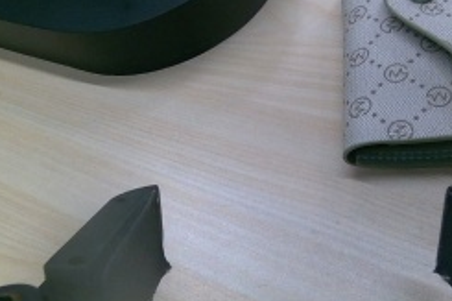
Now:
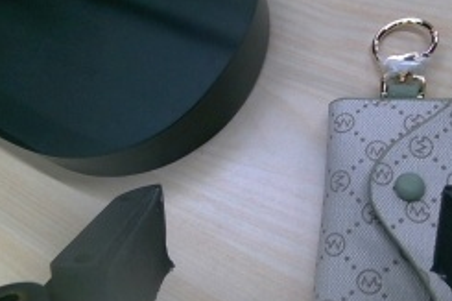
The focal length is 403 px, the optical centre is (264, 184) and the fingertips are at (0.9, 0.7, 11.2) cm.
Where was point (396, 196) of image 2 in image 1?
[410, 1]
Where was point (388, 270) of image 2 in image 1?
[412, 61]
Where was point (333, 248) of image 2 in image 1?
[357, 60]
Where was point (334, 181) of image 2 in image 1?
[352, 16]
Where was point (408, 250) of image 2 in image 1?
[429, 31]
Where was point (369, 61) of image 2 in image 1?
out of view
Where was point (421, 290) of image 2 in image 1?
[447, 71]
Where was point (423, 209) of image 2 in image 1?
[436, 7]
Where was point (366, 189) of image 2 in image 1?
[382, 7]
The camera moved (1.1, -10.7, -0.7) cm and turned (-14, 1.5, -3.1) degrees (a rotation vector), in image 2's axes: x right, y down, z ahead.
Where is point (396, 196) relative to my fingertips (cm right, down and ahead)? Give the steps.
Match in image 1: (410, 1)
Lens distortion: small
Without the rotation = (410, 1) rotated by (14, -1.5, 3.1) degrees = (434, -123)
Parallax in y = -123 − 196 = -319 px
Pixels from centre = -123 − 184 = -307 px
Depth = (focal length × move down − pixels from centre × move ahead) / parallax = (403 × (-10.7) − (-307) × (-0.7)) / (-319) = (-4312.1 − 214.9) / (-319) = -4527 / (-319) = 14.2 cm
Right of the camera = (x − centre x) × depth / focal length = (396 − 264) × 14.2 / 403 = 4.7 cm
Down from the camera = (y − centre y) × depth / focal length = (196 − 184) × 14.2 / 403 = 0.4 cm
From the fingertips = (right, down, depth) − fingertips = (4.7, 0.4, 14.2) − (0.9, 0.7, 11.2) = (3.8, -0.3, 3.0) cm
Between the fingers? no
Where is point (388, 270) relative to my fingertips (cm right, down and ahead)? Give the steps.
Match in image 1: (412, 61)
Lens distortion: small
Without the rotation = (412, 61) rotated by (14, -1.5, 3.1) degrees = (426, -47)
Parallax in y = -47 − 270 = -317 px
Pixels from centre = -47 − 184 = -231 px
Depth = (focal length × move down − pixels from centre × move ahead) / parallax = (403 × (-10.7) − (-231) × (-0.7)) / (-317) = (-4312.1 − 161.7) / (-317) = -4473.8 / (-317) = 14.1 cm
Right of the camera = (x − centre x) × depth / focal length = (388 − 264) × 14.1 / 403 = 4.3 cm
Down from the camera = (y − centre y) × depth / focal length = (270 − 184) × 14.1 / 403 = 3.0 cm
From the fingertips = (right, down, depth) − fingertips = (4.3, 3.0, 14.1) − (0.9, 0.7, 11.2) = (3.4, 2.3, 2.9) cm
Between the fingers? no
